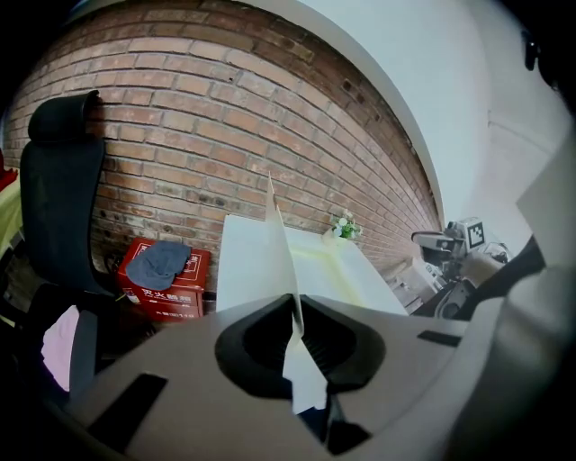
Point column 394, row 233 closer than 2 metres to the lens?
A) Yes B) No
A) Yes

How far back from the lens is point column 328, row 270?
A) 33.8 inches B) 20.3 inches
B) 20.3 inches

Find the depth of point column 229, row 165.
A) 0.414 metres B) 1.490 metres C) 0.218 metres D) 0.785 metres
A) 0.414 metres

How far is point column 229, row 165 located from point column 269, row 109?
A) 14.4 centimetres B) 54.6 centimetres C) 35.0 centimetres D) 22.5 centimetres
D) 22.5 centimetres

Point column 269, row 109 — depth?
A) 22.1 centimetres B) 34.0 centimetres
B) 34.0 centimetres

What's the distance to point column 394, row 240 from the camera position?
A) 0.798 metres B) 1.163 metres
B) 1.163 metres

